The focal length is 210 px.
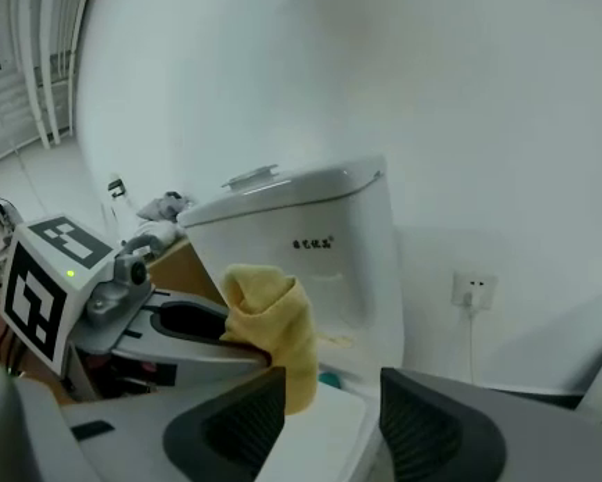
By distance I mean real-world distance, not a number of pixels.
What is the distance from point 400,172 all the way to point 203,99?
1.770 feet

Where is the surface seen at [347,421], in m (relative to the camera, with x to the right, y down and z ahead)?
(0.056, 0.242, 0.217)

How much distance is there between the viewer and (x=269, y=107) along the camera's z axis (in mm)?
408

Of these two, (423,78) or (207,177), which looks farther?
(207,177)

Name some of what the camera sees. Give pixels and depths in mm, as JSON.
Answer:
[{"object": "cloth", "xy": [265, 322], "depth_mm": 131}]

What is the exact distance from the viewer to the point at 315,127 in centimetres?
37.4

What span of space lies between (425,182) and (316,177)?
23.6cm

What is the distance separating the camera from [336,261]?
8.13 inches

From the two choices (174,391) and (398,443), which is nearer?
(398,443)

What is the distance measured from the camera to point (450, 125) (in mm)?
247

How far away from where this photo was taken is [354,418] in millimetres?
217

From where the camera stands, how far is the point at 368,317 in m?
0.224

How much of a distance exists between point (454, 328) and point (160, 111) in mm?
1128

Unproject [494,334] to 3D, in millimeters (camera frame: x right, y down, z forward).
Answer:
(427, 200, 319)

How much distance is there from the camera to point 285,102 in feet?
1.256

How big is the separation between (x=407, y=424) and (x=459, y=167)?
0.345 meters

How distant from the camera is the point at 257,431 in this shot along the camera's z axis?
63 millimetres

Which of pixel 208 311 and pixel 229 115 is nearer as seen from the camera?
pixel 208 311
